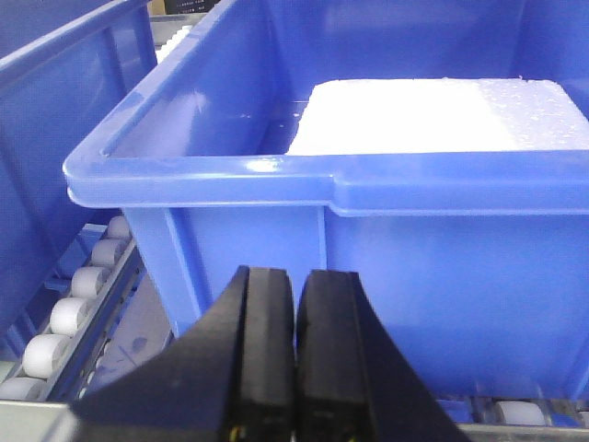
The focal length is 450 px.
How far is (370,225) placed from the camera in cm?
19.2

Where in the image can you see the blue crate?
(414, 267)

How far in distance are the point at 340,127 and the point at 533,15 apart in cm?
29.7

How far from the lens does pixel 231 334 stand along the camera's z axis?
0.083 meters

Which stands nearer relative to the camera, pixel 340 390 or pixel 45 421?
pixel 340 390

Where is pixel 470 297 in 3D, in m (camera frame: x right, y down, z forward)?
(0.090, 0.047, 0.219)

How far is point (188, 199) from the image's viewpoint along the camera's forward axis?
182 mm

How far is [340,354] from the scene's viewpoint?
82 millimetres

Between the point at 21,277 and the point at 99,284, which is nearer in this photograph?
the point at 21,277

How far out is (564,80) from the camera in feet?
1.472

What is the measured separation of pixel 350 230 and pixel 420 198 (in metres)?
0.041

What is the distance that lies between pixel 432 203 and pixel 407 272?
0.190 ft

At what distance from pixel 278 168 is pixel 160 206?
0.052 meters

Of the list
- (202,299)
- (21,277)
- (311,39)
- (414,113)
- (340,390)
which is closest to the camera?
(340,390)

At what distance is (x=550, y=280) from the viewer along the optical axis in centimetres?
20.7

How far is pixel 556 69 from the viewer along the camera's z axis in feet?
1.529

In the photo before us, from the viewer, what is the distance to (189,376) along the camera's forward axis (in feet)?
0.229

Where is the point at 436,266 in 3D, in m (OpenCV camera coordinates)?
(0.070, 0.030, 0.208)
